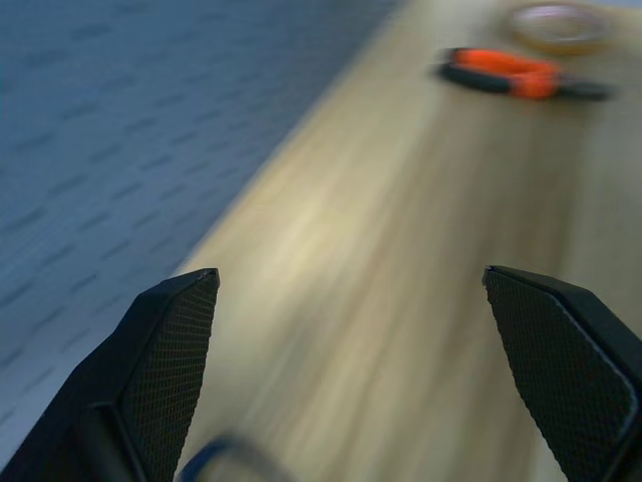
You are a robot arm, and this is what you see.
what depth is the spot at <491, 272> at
4.0 in or so.
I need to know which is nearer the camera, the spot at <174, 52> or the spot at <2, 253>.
The spot at <2, 253> sits closer.
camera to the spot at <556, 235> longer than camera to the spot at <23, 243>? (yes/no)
yes
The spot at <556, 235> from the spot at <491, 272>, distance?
About 8.3 in, straight-line.
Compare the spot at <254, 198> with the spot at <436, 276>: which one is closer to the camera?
the spot at <436, 276>
